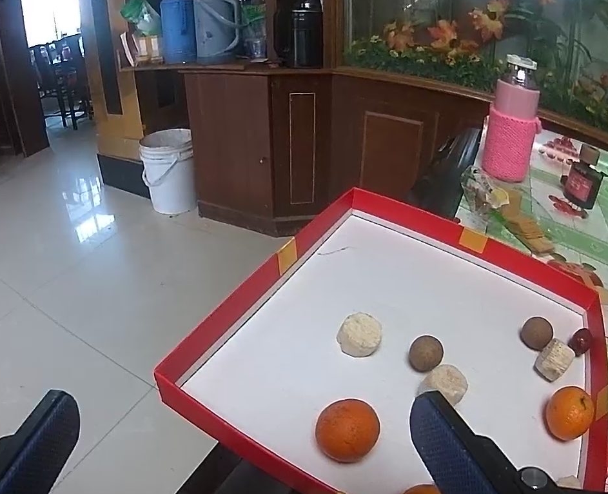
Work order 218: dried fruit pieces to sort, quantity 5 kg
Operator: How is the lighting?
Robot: Indoor daylight, with reflections on the floor
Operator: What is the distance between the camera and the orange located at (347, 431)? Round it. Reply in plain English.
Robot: It's 0.2 m away.
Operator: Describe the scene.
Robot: A shallow red-rimmed box with a white inside holds orange fruits, round brown items and pale chunky pieces. Beside it is a table with a pink bottle and a small dark bottle. Behind are wooden cabinets, a white bucket and a shiny tiled floor.
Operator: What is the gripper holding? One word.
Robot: Nothing
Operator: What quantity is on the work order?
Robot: 5 kg
